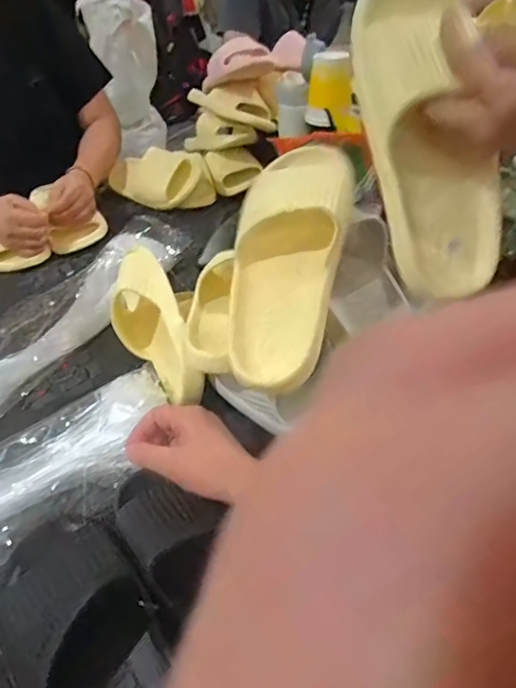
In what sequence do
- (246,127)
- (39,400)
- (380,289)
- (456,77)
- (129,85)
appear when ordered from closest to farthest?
(456,77)
(380,289)
(39,400)
(246,127)
(129,85)

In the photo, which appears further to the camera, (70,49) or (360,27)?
(70,49)

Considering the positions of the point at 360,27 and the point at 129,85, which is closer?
the point at 360,27

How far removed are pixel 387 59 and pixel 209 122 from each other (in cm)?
67.6

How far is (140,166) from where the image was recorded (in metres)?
0.953

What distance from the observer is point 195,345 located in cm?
48.6

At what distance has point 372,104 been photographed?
1.300 ft

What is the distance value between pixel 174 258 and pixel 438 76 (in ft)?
1.635

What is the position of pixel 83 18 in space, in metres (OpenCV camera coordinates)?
(-0.800, -1.495, 2.237)

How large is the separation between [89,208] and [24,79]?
31.4cm

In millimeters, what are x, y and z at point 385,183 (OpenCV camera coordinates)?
(105, -133, 403)

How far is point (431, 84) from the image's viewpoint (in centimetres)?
34.0

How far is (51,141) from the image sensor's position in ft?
3.241

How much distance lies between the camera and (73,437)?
1.677 feet

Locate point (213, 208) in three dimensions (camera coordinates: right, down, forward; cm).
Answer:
(-8.7, -26.5, 95.7)

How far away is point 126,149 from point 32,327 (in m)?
2.098

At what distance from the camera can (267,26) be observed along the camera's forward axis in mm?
1214

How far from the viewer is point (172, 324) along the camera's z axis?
55.4 centimetres

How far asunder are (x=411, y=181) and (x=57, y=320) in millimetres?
496

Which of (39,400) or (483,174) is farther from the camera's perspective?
(39,400)

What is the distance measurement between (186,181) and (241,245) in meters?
0.492

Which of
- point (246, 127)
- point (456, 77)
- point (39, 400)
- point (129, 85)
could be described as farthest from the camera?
point (129, 85)

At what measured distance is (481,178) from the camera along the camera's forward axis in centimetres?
40.4
